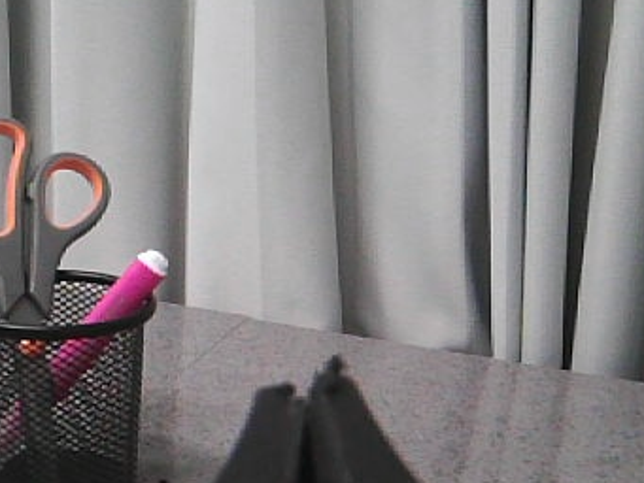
What's the camera's distance to the surface at x=442, y=85 (centimeters)? -> 69.0 cm
Work out how far the surface at x=152, y=355 is from the camera's viewpoint. [centimeters] -> 63.2 cm
how far away is the surface at x=17, y=23 from the camera in this shot
[centimeters] -> 76.5 cm
